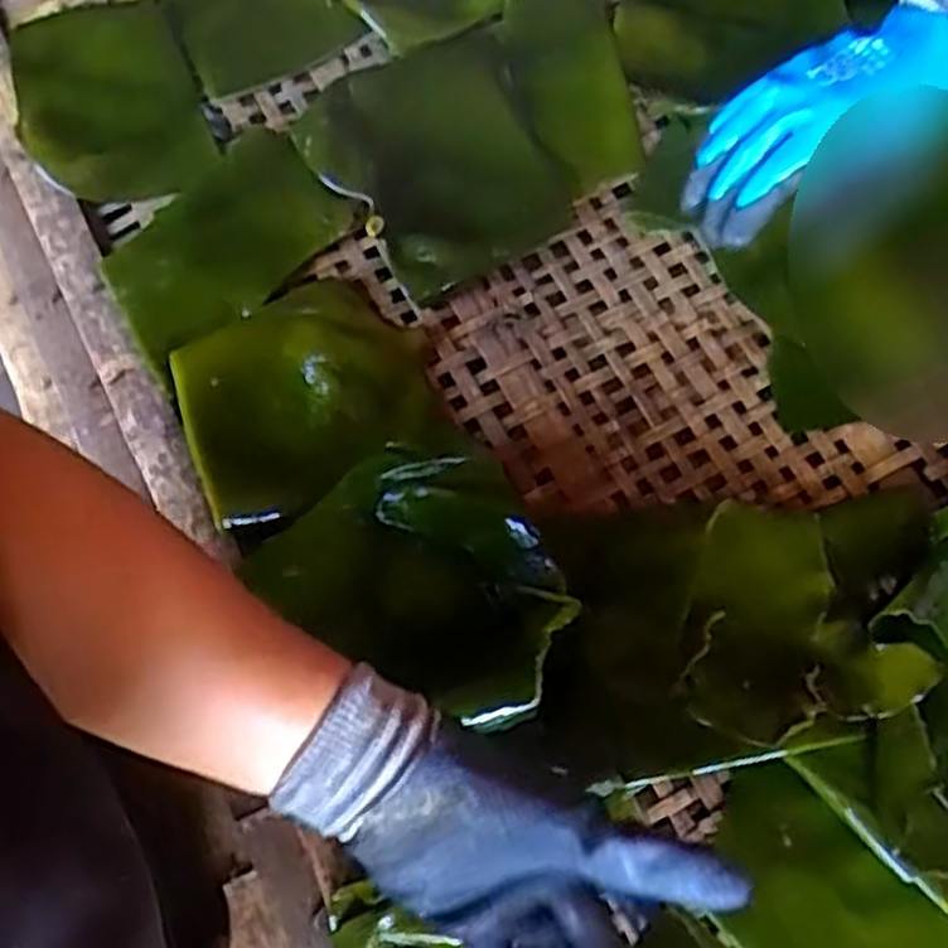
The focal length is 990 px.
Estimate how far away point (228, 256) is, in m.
0.656
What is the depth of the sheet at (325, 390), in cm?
62.7
